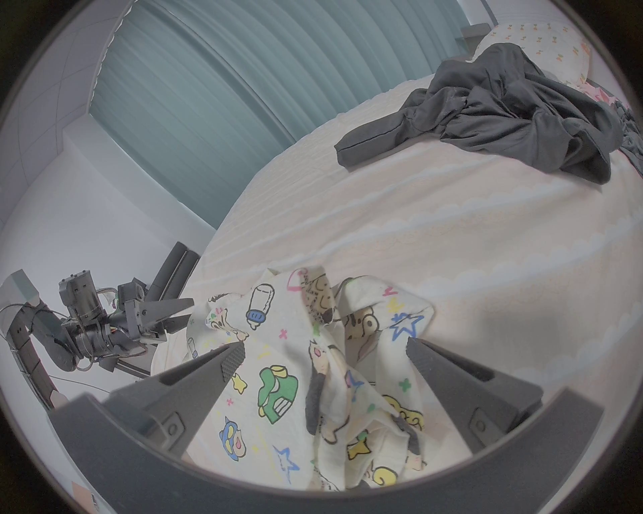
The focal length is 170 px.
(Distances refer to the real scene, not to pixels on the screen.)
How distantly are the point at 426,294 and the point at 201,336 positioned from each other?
264mm

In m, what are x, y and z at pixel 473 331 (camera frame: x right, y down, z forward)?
(0.103, 0.050, 0.088)

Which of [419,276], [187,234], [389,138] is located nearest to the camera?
[419,276]

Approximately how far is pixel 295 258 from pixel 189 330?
19.5 centimetres

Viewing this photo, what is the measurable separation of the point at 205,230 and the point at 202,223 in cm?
11.1

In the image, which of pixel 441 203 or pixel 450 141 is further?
pixel 450 141

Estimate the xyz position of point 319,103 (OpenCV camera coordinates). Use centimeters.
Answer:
(-1.4, -111.5, 99.9)

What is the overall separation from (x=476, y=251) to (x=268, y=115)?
1581 millimetres

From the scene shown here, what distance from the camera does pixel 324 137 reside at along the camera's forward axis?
0.65m

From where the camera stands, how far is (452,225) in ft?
0.45

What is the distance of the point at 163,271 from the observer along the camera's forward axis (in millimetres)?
1506

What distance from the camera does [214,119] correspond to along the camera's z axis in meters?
1.09

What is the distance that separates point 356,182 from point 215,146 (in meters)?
1.75

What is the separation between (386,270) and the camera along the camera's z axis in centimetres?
15.6

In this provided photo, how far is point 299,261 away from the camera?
246mm

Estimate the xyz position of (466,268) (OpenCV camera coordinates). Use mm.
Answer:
(115, 9, 111)

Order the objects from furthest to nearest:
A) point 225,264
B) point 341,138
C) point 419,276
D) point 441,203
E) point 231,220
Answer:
point 231,220
point 341,138
point 225,264
point 441,203
point 419,276

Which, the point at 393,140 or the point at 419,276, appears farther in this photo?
the point at 393,140

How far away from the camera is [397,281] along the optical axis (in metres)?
0.14

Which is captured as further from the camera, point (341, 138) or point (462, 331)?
point (341, 138)

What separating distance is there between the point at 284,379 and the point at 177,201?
8.457ft

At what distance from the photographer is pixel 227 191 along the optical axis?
175.1cm

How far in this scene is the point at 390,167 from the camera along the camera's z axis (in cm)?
24.6
